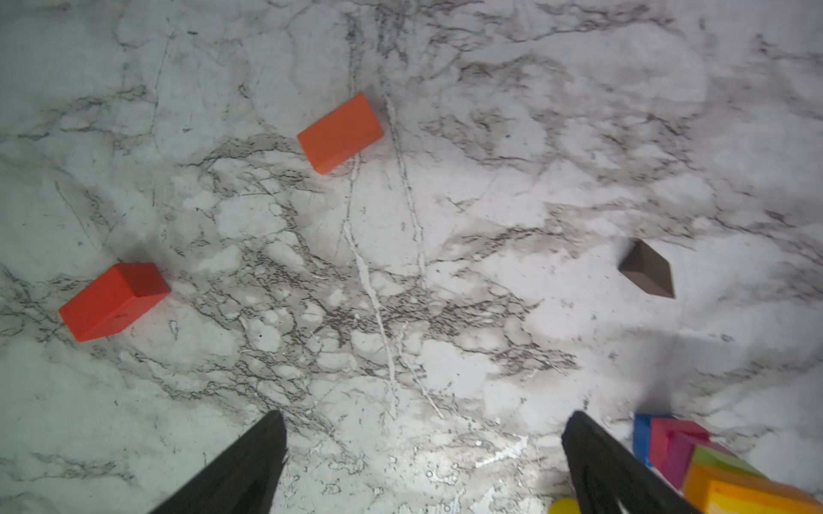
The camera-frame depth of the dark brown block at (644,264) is 202 millimetres.
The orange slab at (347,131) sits 218 millimetres from the camera.
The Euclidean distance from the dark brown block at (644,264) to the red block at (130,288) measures 379 millimetres.
